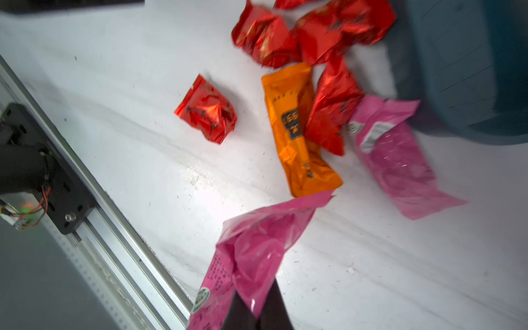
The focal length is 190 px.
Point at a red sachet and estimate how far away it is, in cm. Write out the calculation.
Position in the image: (261, 35)
Edge pixels: (238, 21), (301, 58)
Apparent span = √((301 - 238)² + (58 - 21)²) = 73 px
Real span ≈ 7.2 cm
Distance from the camera = focal length × real span / apparent span = 190 × 7.2 / 73 = 18.7 cm
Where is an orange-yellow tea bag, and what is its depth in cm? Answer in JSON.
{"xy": [288, 87], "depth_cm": 19.5}
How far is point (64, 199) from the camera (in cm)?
26.2
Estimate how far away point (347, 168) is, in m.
0.207
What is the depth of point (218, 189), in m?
0.233
